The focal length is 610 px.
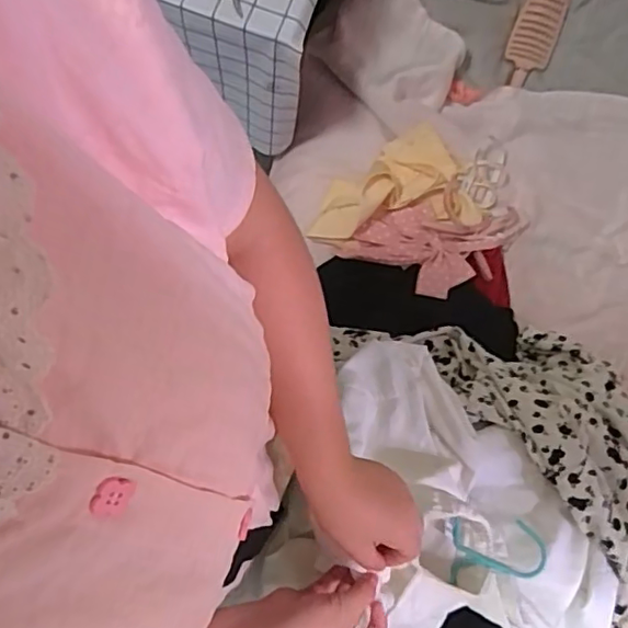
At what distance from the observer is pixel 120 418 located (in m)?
0.22

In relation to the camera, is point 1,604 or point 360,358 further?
point 360,358

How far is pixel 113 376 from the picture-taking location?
21.8 centimetres

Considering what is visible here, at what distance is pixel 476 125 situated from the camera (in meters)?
0.98

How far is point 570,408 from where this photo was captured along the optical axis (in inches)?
28.74

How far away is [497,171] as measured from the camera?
96.1cm

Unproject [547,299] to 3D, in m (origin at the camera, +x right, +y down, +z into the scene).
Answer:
(0.353, -0.016, 0.953)

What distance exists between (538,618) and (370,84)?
2.475ft

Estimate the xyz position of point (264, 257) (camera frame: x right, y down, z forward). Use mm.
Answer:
(-31, -33, 380)

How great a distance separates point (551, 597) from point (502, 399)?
0.23 metres

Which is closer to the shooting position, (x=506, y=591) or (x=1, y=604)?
(x=1, y=604)

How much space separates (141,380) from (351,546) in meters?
0.29

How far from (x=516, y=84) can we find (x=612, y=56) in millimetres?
142

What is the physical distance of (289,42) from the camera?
0.74 meters

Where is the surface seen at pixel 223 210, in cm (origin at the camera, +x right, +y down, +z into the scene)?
(-4.9, -5.3, 32.9)

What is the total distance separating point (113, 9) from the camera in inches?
8.50

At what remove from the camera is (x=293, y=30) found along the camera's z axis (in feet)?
2.42

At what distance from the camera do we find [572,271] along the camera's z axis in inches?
37.98

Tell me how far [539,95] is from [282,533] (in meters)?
0.77

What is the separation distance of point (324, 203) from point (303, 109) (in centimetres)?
16.1
